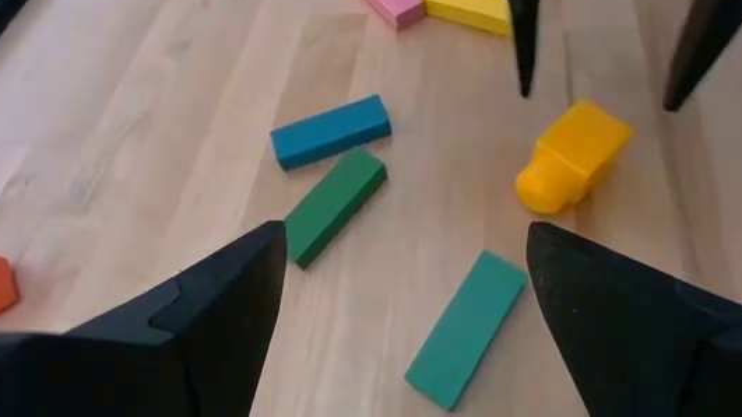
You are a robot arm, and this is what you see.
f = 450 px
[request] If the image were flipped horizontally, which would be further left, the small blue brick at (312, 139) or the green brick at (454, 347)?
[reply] the green brick
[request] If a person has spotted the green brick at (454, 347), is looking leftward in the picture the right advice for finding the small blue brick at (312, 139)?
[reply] yes
